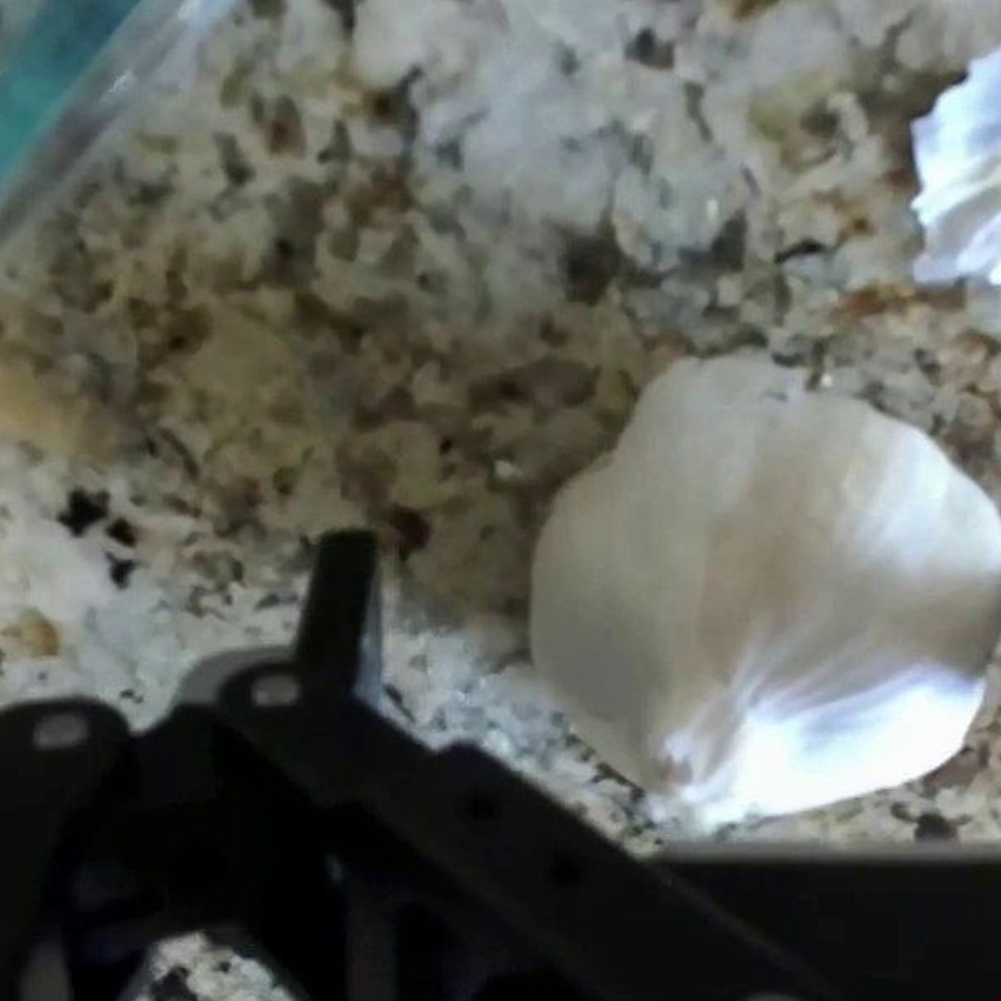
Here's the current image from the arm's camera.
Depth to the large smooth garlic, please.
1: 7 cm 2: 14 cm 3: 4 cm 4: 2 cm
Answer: 2
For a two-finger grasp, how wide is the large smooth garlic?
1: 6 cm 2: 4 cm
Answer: 1
